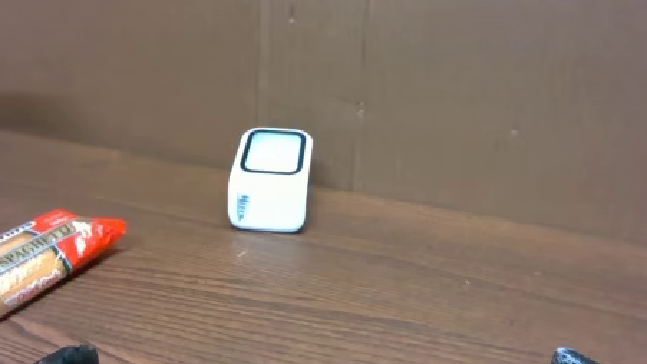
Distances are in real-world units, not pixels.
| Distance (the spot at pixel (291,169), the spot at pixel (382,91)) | 17 centimetres |
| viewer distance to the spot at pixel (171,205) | 59 centimetres |
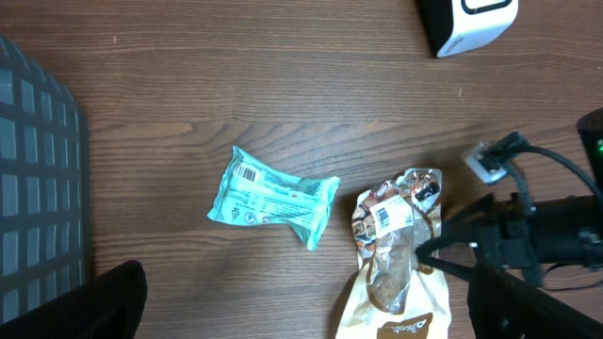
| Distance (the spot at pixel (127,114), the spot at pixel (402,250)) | 35 centimetres |
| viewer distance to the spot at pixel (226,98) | 36 centimetres |
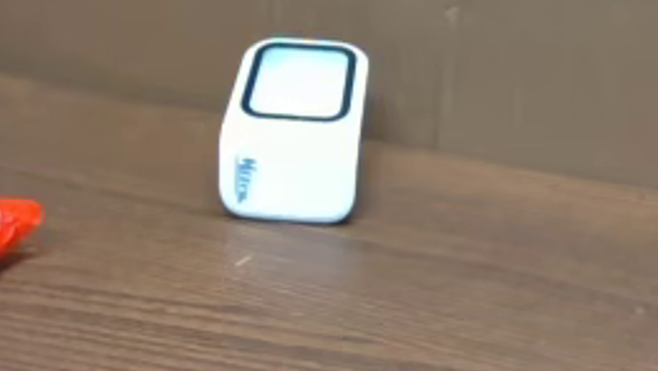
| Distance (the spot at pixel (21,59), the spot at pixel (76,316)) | 44 centimetres |
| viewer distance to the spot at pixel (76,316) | 44 centimetres |
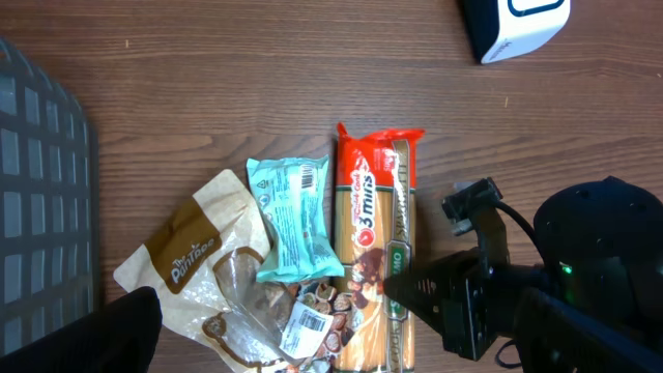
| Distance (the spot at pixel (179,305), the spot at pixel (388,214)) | 22 centimetres |
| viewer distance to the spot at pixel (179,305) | 31 centimetres |
